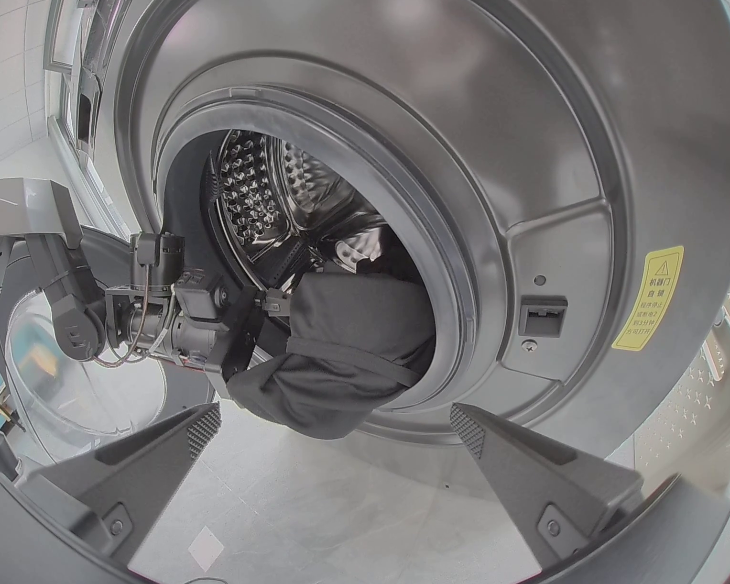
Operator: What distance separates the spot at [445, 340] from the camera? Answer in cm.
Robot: 14.6 centimetres
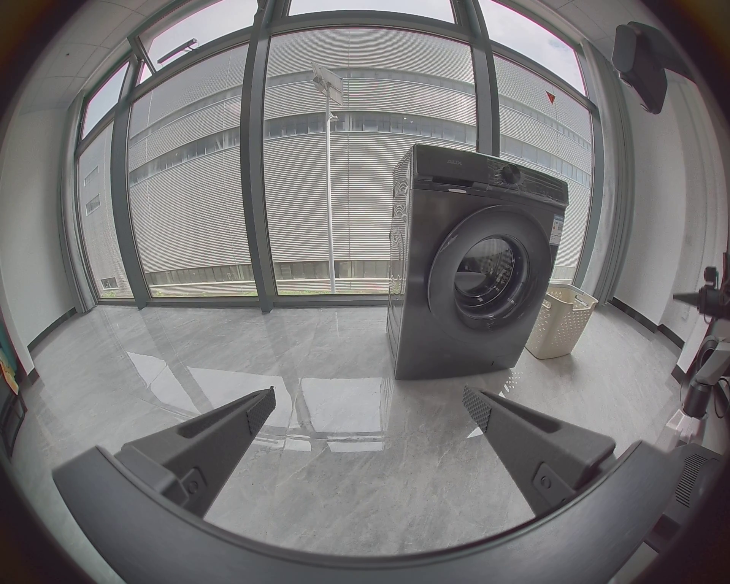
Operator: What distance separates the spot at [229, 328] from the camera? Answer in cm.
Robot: 111.0 centimetres
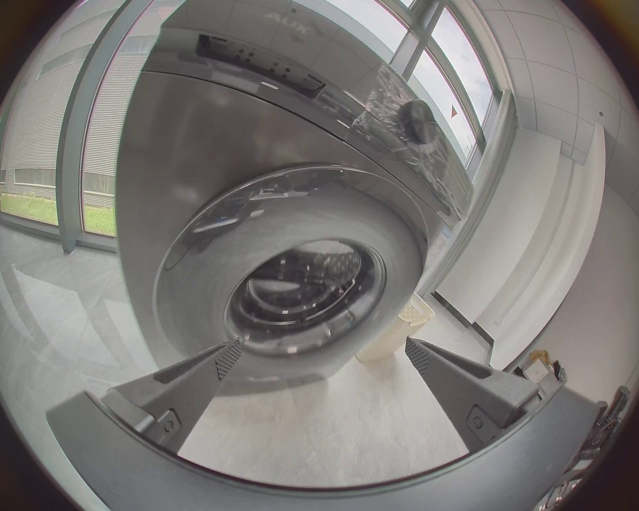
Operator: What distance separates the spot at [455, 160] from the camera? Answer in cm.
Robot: 23.9 centimetres
